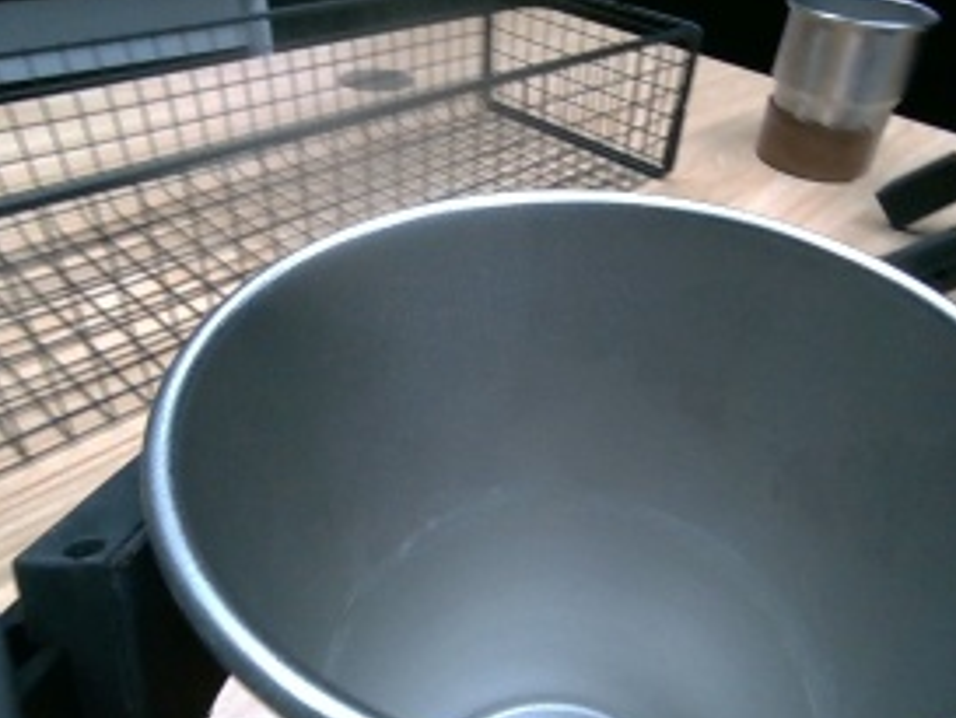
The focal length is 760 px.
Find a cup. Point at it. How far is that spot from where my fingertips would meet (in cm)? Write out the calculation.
Where the fingertips would meet: at (576, 446), depth ≈ 11.4 cm
Cup: at (852, 29), depth ≈ 37.8 cm
Ahead = object depth - fingertip depth = 37.8 - 11.4 = 26.4 cm
Right of the fingertips ≈ 16.1 cm
Down from the fingertips ≈ -19.1 cm
Total distance = sqrt(ahead^2 + right^2 + down^2) = sqrt(26.4^2 + 16.1^2 + (-19.1)^2) = 36.3 cm
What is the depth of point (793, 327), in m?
0.09
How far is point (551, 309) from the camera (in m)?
0.10
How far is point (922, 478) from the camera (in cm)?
8.1
